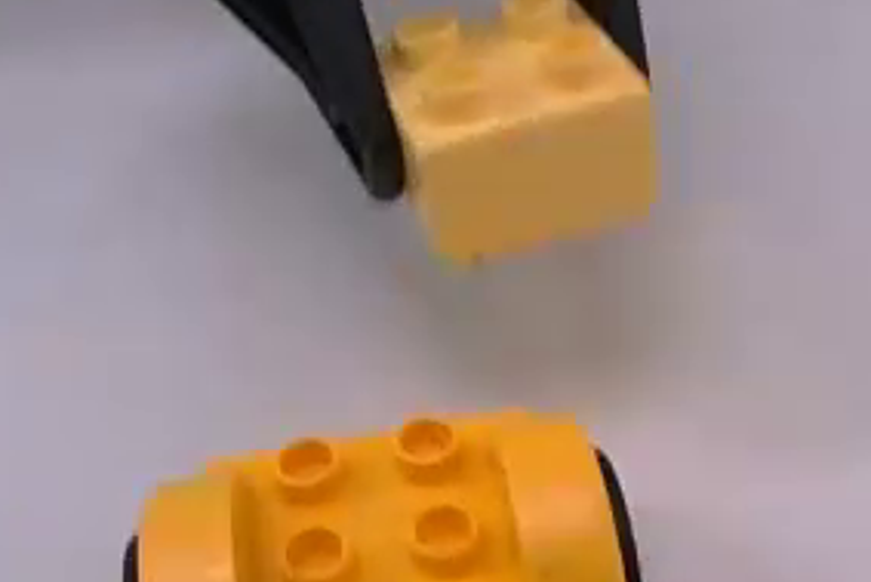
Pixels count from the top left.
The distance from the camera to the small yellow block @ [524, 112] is 15.5 cm.
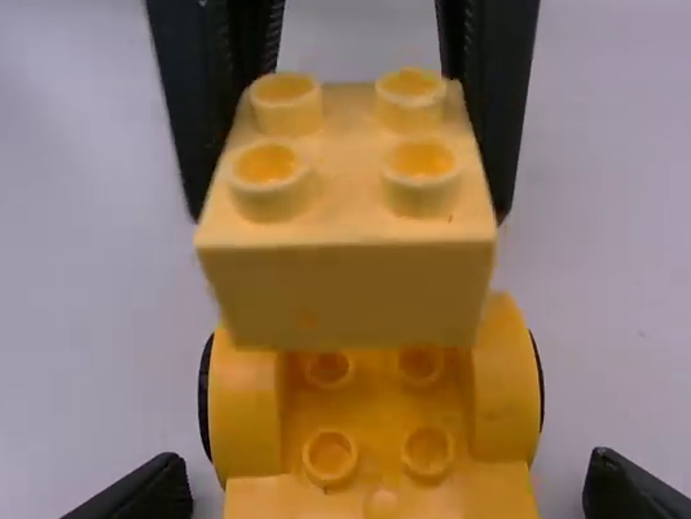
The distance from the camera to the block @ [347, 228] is 5.6 cm.
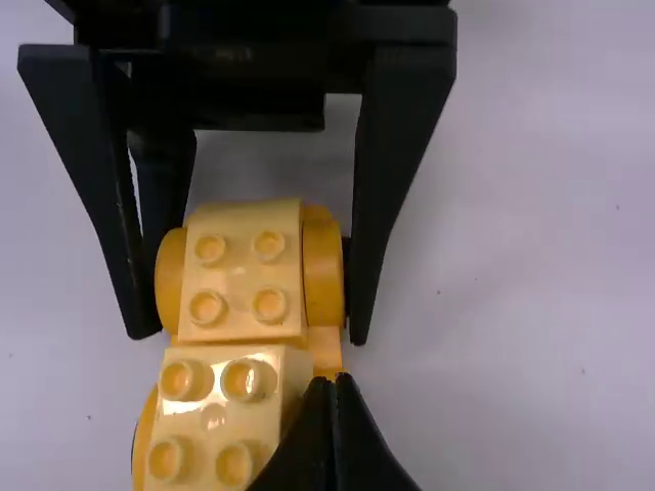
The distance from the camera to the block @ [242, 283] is 10.4 cm.
